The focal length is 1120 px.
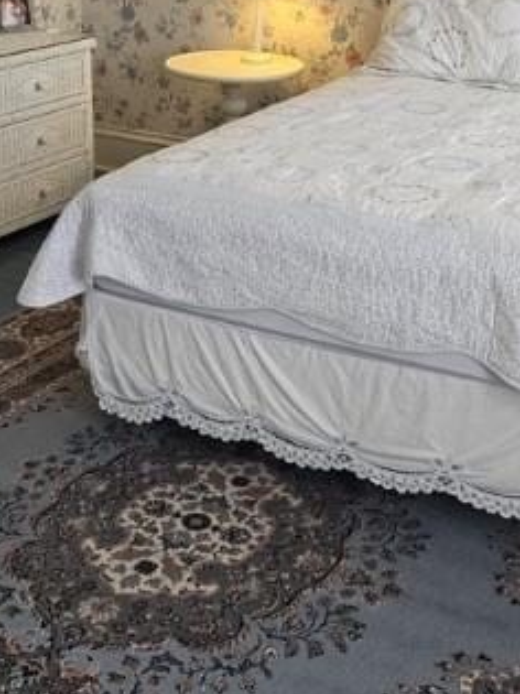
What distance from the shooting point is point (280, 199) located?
2.57 metres

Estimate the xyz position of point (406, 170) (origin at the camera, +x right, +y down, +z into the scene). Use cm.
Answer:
(36, -44, 274)

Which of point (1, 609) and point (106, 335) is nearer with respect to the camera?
point (1, 609)

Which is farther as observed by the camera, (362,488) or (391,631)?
(362,488)

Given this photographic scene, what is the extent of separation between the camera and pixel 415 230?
95.0 inches

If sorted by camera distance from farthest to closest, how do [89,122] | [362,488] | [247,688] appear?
1. [89,122]
2. [362,488]
3. [247,688]

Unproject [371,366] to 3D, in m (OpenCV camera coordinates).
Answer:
(0.25, 0.04, 2.53)

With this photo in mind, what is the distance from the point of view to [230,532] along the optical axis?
257cm

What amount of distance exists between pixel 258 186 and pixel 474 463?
31.8 inches

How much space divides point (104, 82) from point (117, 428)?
252 centimetres

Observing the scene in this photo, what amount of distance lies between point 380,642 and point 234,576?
1.14 ft

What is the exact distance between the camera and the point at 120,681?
7.05 feet

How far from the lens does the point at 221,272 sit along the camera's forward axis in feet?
8.58

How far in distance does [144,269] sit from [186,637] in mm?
889

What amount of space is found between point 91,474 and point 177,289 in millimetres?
498

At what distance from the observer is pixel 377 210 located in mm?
2489

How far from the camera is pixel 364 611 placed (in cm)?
234

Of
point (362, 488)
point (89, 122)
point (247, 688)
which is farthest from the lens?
point (89, 122)

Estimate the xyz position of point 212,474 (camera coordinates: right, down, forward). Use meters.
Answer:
(-0.12, 0.31, 2.79)

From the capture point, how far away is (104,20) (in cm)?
492

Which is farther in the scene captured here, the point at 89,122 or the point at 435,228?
the point at 89,122

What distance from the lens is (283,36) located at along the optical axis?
4525 millimetres

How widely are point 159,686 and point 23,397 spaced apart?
1.20 meters
